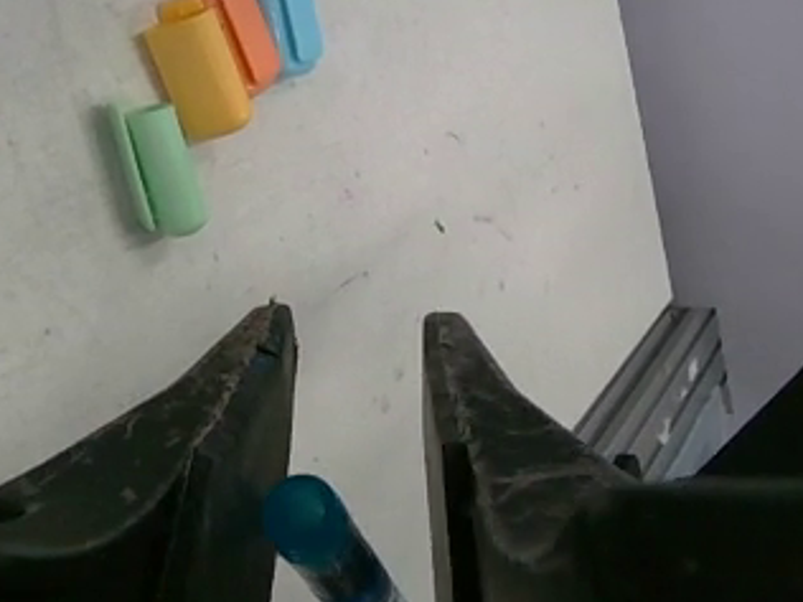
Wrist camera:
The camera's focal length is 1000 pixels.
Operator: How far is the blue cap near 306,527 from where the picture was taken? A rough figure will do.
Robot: Somewhere near 5 inches.
